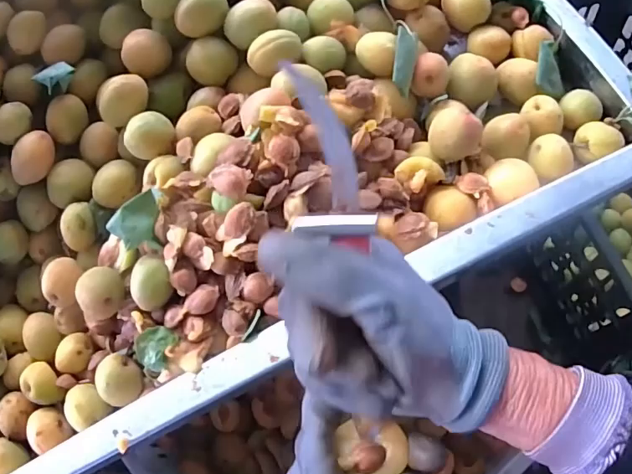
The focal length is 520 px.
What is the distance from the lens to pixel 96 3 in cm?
42.6

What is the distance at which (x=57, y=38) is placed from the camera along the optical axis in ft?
1.284

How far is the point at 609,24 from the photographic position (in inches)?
26.92

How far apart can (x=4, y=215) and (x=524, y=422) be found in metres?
0.445

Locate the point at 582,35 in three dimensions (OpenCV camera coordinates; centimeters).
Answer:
(21.6, -18.1, 37.3)

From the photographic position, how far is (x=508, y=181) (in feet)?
1.174

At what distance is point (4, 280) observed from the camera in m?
0.428

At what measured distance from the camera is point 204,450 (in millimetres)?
569

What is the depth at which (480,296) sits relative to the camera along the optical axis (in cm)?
77.9

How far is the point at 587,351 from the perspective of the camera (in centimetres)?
69.6

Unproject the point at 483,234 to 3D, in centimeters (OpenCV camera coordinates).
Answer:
(10.9, -0.3, 32.7)

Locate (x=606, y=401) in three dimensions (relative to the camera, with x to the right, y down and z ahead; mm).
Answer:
(141, 78, 213)

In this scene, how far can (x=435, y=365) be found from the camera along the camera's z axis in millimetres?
220
